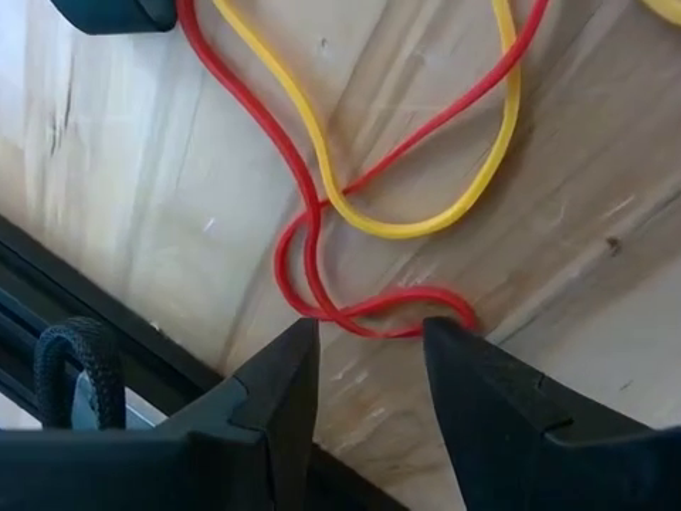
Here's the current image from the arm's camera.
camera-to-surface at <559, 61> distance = 0.073 metres.
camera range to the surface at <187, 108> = 0.104 metres.
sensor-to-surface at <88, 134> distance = 0.120 metres.
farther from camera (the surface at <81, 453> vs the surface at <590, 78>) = The surface at <590, 78>.
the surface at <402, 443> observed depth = 0.135 metres.
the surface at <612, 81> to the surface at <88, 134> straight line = 0.119 metres.
